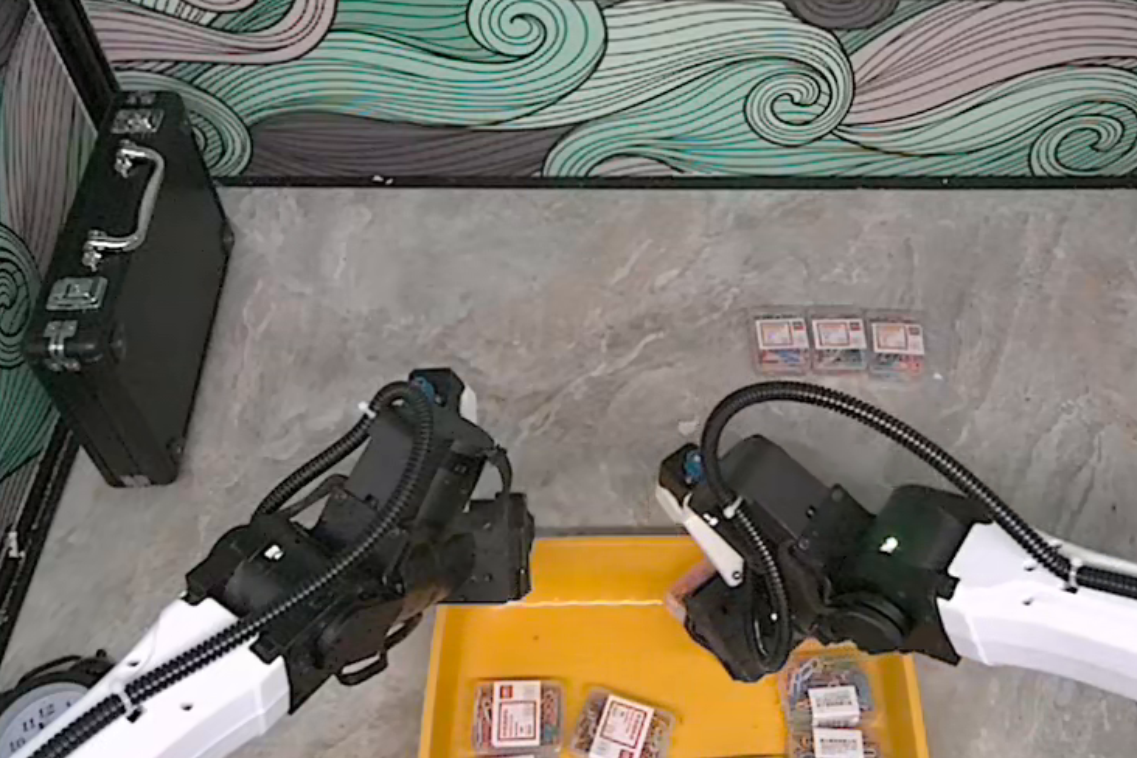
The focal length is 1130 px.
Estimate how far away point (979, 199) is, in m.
1.230
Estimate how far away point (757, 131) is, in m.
1.233
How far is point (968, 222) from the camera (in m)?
1.202
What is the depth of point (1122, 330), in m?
1.110
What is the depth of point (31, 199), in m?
1.064
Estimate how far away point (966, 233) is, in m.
1.199
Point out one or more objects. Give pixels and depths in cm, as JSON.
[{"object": "paper clip box five", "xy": [626, 737], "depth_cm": 82.7}, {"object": "paper clip box three", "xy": [839, 344], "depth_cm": 107.1}, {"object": "paper clip box four", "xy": [508, 716], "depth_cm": 84.1}, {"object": "black briefcase with metal handle", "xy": [118, 337], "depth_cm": 86.4}]
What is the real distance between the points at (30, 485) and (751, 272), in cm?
71.9
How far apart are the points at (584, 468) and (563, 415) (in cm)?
5.5
